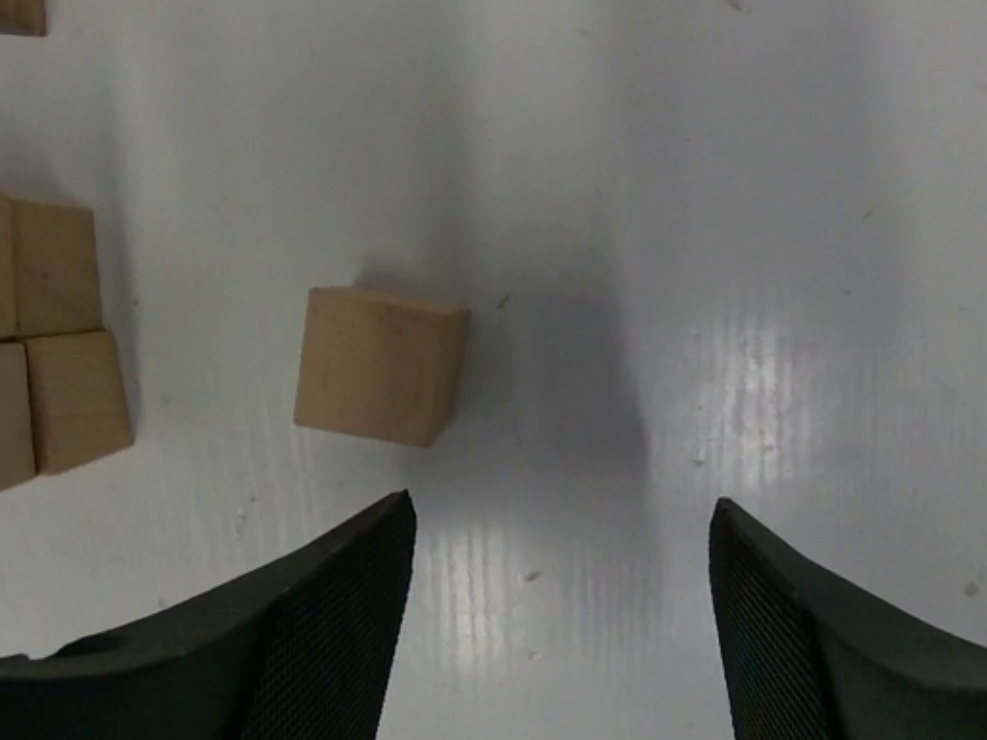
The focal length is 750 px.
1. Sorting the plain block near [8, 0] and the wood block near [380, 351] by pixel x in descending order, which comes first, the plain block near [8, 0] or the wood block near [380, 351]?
the wood block
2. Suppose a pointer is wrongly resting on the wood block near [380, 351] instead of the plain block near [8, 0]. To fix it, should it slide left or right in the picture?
left
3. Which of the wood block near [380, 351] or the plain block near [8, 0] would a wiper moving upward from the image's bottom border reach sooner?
the wood block
